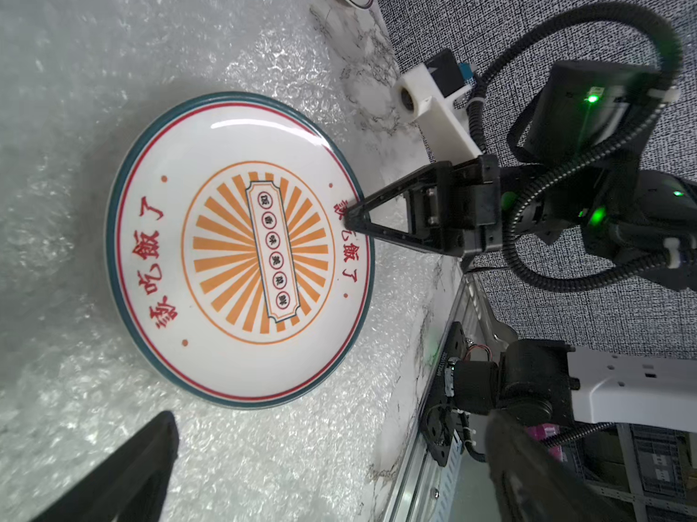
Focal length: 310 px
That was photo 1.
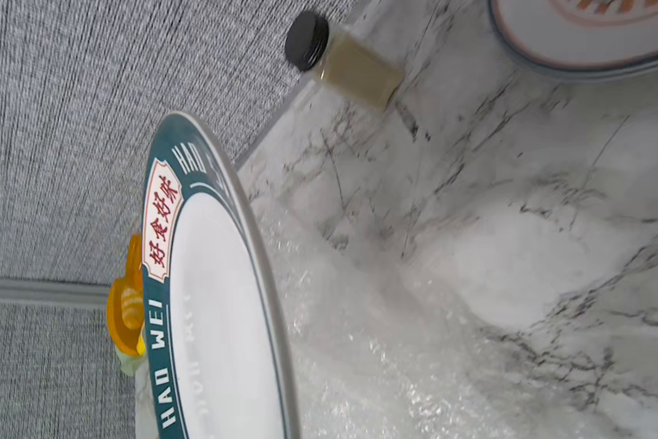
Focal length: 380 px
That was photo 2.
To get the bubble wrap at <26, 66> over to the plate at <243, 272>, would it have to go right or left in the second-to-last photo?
Right

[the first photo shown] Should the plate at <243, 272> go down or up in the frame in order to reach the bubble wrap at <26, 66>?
Up

